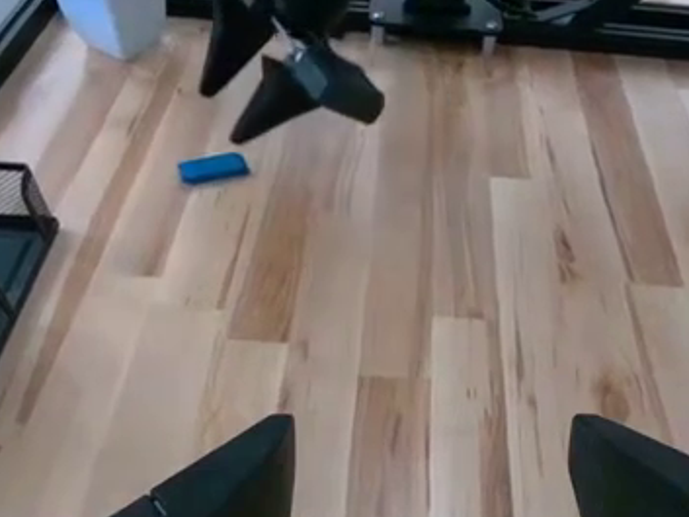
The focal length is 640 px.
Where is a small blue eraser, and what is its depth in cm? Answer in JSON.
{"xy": [217, 166], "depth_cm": 47.7}
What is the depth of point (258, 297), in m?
0.409
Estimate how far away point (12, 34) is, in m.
0.540
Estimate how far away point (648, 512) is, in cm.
8.2
